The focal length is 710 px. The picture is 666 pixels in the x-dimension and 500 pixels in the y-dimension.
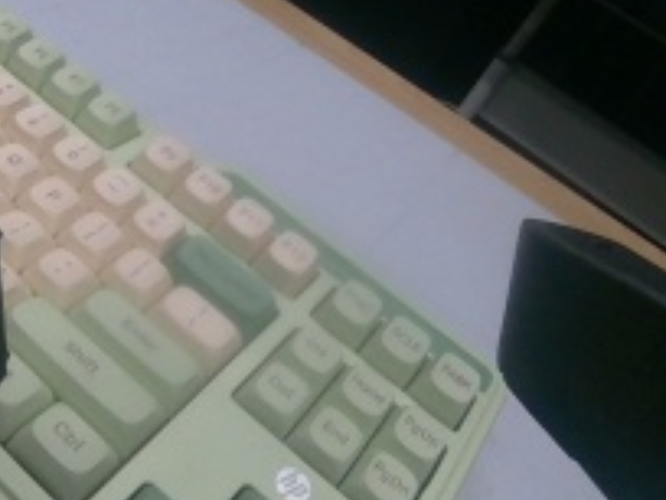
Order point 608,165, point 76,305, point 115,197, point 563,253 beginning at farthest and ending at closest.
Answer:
point 608,165
point 115,197
point 76,305
point 563,253

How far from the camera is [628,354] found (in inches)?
3.34

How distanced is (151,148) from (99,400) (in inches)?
4.04

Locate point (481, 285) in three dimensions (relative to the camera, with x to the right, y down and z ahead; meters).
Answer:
(0.067, 0.017, 0.353)

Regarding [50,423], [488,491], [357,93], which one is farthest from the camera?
[357,93]

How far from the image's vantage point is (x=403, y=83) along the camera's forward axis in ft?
1.734

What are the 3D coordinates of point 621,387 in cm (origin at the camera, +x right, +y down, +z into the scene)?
(3.1, 1.5, 8.6)

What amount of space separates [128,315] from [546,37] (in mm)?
1556

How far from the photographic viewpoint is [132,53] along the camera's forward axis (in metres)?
0.353

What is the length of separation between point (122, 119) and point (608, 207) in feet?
5.124

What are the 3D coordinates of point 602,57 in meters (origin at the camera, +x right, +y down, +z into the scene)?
(0.533, -0.393, 1.561)

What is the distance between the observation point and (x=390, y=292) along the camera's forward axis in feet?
0.849

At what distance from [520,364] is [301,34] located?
442 millimetres

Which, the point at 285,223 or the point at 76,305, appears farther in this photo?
the point at 285,223

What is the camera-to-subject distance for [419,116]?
0.494 m

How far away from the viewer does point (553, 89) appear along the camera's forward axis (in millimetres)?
1625

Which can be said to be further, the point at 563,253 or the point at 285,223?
the point at 285,223

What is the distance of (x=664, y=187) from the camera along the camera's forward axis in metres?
1.608

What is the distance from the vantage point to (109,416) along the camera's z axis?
0.170 meters

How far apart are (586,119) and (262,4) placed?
1.247m

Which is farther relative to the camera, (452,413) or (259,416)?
(452,413)

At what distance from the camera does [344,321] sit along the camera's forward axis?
0.230 meters

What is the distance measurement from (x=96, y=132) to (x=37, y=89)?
0.030 metres
